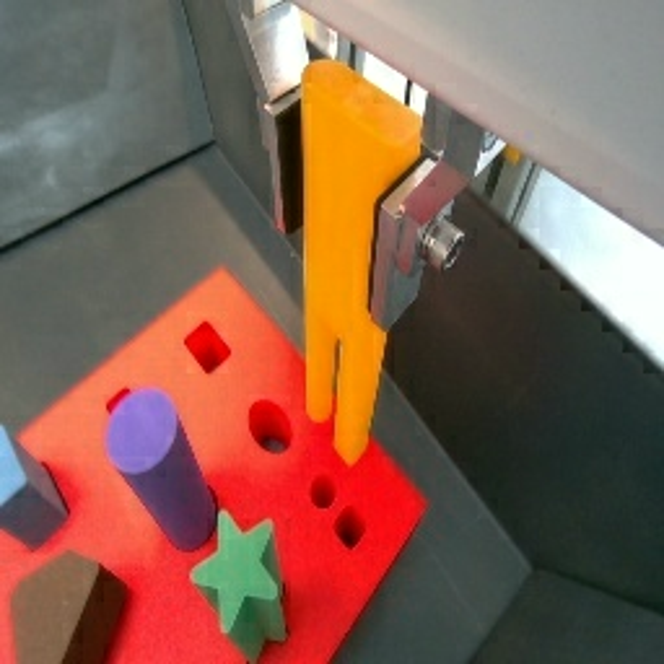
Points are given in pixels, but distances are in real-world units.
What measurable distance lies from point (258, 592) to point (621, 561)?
237 millimetres

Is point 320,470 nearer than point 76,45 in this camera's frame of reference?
Yes

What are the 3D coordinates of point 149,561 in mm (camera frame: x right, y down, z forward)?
(-110, 108, 253)

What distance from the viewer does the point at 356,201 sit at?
0.420ft

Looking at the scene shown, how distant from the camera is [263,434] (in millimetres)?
332

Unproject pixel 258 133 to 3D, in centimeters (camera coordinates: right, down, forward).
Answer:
(-7.2, -16.3, 44.1)

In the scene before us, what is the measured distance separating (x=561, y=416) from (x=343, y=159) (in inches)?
8.62

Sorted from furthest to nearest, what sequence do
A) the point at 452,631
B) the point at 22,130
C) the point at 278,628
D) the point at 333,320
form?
the point at 22,130 → the point at 452,631 → the point at 278,628 → the point at 333,320

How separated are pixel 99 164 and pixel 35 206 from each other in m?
0.075

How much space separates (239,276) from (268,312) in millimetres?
49

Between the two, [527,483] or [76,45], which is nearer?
[527,483]

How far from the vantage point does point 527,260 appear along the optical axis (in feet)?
0.837

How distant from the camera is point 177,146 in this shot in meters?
0.498

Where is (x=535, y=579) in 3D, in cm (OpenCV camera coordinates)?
(15.5, 13.7, 29.5)

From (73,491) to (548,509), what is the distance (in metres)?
0.328

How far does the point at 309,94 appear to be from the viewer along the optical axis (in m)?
0.123

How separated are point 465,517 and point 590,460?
101mm

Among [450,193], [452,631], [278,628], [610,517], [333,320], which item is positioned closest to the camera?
[450,193]

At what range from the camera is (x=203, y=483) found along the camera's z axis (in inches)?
9.20

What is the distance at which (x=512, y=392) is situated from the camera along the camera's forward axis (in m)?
0.286

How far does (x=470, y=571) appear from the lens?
304 mm

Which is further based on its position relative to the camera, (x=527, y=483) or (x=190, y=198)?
(x=190, y=198)

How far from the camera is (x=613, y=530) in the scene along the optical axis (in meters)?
0.253
